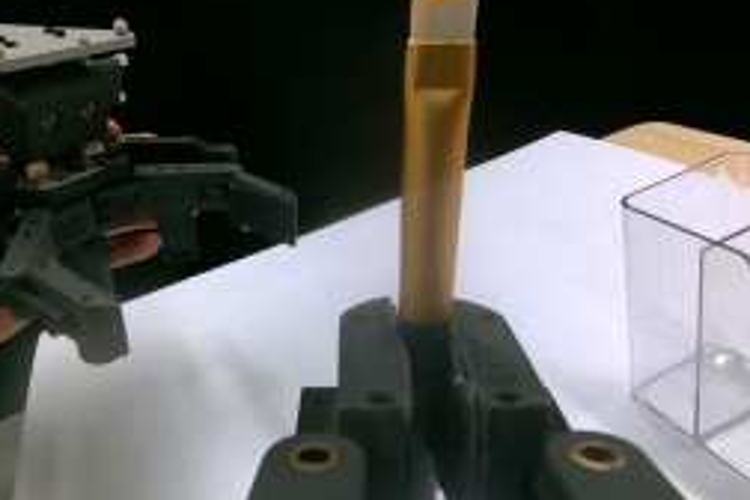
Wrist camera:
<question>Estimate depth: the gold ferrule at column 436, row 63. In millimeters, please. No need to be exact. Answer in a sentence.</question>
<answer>The camera is 80 mm from the gold ferrule at column 436, row 63.</answer>
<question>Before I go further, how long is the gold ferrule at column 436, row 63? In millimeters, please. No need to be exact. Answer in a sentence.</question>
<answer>I'd guess 37 mm.</answer>
